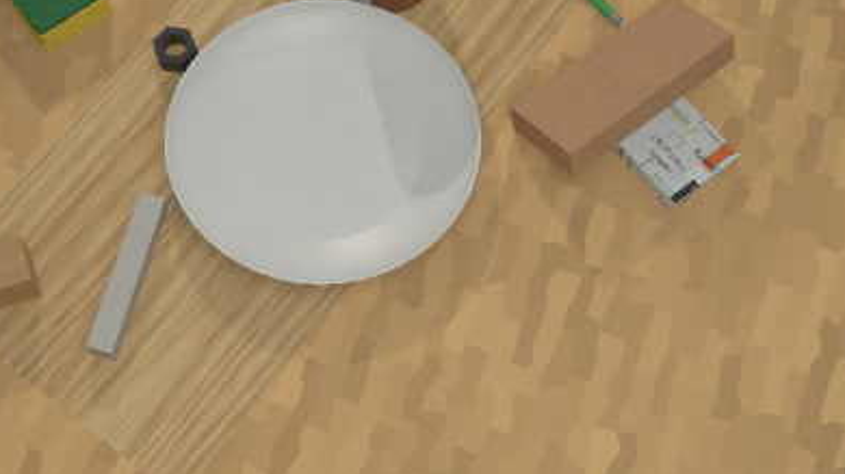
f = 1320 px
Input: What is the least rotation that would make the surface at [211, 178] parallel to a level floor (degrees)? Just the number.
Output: 23
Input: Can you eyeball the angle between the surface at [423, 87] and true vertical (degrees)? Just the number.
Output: 66
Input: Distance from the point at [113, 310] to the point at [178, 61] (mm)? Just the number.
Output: 218
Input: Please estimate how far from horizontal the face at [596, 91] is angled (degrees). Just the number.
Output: 20
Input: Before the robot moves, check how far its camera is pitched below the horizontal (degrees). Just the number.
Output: 68
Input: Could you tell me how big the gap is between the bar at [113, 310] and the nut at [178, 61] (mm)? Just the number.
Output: 118
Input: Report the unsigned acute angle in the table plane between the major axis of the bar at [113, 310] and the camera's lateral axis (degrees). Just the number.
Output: 76
